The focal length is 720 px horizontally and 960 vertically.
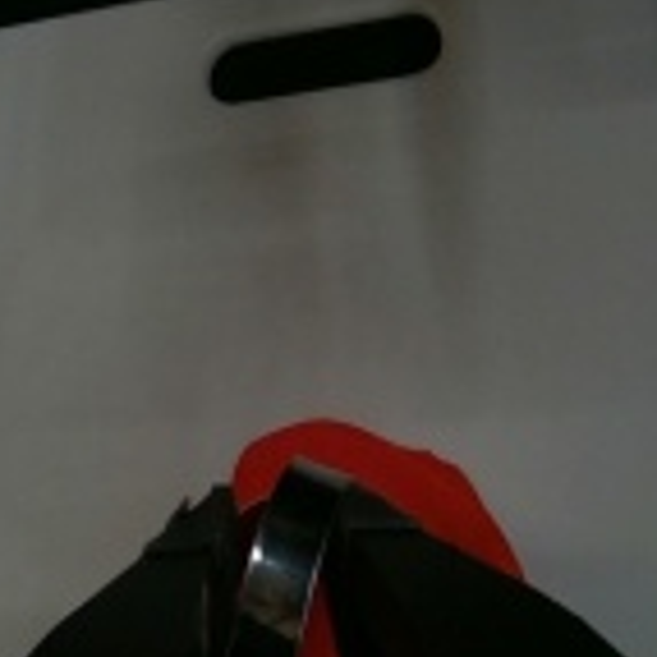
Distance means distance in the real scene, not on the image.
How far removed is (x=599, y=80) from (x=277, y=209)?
4.35 inches

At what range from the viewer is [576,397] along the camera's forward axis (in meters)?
0.21

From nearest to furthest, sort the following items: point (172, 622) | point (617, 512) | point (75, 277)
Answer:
point (172, 622)
point (617, 512)
point (75, 277)

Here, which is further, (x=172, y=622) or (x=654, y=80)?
(x=654, y=80)

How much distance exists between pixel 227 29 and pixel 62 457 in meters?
0.14

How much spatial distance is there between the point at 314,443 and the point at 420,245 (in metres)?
0.07

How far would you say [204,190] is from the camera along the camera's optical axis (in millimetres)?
255

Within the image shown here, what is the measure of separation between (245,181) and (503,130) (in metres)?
0.09

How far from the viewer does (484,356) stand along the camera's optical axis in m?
0.22

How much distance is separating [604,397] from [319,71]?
13.0cm

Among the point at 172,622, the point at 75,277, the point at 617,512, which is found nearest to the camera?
the point at 172,622

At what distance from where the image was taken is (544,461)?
20.8cm

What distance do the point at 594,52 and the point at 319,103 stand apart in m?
0.09

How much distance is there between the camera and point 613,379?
0.22 meters

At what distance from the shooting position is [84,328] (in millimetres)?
237

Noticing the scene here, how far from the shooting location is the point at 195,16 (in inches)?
11.32

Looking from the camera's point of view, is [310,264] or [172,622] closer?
[172,622]

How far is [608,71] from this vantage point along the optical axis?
0.845 ft

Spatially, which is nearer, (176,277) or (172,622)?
(172,622)

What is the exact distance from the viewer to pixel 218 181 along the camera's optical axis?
0.838ft

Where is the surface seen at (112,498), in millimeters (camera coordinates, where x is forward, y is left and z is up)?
(213, 66, -39)

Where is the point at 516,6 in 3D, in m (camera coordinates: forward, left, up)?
(0.273, -0.065, 0.084)

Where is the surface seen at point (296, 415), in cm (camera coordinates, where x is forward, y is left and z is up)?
(21.9, 1.0, -2.0)
